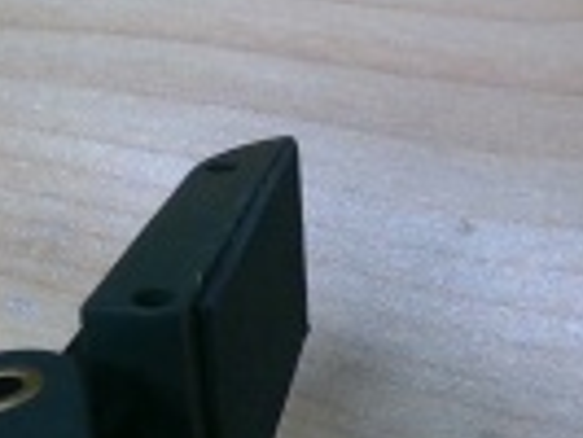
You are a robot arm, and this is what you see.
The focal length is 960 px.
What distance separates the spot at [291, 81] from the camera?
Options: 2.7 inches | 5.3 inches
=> 5.3 inches
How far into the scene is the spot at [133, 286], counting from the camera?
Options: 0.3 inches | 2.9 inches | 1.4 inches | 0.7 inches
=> 2.9 inches
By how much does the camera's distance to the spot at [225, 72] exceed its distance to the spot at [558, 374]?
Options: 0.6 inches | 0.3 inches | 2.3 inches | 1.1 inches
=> 1.1 inches
